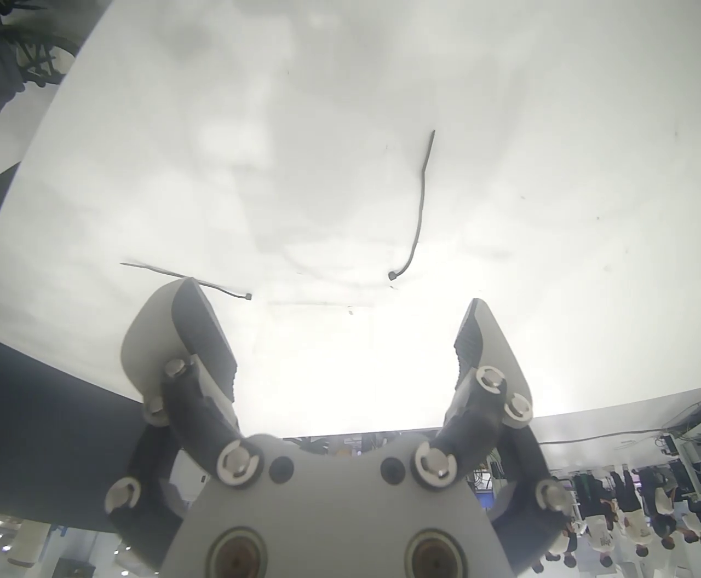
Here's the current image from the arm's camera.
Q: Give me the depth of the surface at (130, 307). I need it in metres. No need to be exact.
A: 0.24 m.
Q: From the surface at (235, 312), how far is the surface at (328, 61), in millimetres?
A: 196 mm.
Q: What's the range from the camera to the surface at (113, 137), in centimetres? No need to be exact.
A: 12 cm.
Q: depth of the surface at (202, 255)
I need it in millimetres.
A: 182 mm.
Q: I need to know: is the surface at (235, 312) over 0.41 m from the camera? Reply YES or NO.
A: NO.
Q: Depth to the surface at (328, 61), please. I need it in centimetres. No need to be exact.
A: 10 cm.
